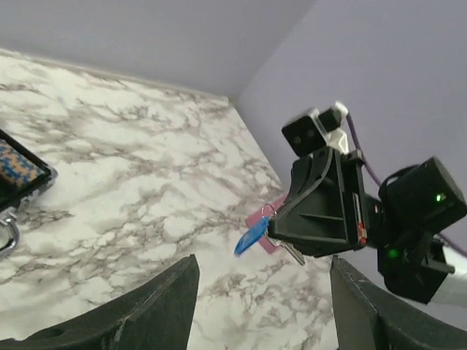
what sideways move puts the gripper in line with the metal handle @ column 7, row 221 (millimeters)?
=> Left 318 millimeters.
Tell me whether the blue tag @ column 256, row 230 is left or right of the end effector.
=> Left.
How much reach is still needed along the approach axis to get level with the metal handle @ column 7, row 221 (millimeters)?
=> Around 196 millimeters.
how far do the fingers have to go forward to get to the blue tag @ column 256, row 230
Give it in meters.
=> Around 0.098 meters.
